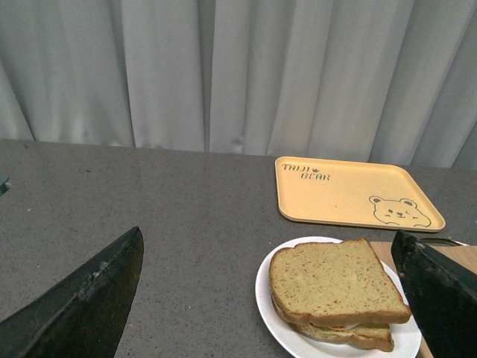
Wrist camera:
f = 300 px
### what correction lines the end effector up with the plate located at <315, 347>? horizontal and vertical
3.1in to the right / 10.5in down

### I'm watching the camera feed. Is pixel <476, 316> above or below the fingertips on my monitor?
below

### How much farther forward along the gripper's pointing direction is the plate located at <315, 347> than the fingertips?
4.7in

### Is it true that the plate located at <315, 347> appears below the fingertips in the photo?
yes

